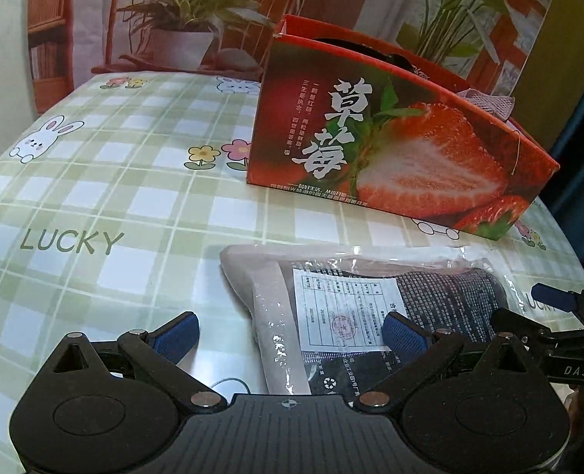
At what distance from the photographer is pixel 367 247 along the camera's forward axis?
213mm

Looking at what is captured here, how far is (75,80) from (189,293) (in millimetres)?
702

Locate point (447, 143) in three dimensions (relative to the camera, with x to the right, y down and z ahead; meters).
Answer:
(0.122, -0.074, 0.193)

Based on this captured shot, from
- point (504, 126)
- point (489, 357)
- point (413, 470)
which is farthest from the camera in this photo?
point (504, 126)

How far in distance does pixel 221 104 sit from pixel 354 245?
0.248m

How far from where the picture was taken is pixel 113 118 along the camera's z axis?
0.264 meters

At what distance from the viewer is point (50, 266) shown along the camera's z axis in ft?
0.454

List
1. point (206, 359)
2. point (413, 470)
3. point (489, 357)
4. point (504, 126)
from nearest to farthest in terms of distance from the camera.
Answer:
point (413, 470) → point (489, 357) → point (206, 359) → point (504, 126)

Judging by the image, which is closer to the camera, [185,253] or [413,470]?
[413,470]

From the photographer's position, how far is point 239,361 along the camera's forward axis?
0.454 feet

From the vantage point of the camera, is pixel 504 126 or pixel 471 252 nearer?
pixel 504 126

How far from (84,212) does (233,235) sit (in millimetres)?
118

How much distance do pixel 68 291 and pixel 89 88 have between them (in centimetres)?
36.6

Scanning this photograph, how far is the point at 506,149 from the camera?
0.618ft

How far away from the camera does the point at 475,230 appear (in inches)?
10.49

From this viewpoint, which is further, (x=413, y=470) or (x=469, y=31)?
(x=469, y=31)

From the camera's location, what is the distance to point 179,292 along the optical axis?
15.7 cm

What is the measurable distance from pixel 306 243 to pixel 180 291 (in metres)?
0.094

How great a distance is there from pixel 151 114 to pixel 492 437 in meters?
0.368

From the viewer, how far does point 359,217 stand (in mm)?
240

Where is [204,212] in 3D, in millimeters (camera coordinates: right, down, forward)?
(-63, -18, 202)

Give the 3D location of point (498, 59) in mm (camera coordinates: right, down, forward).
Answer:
(444, -387, 406)

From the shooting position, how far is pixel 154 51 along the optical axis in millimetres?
440
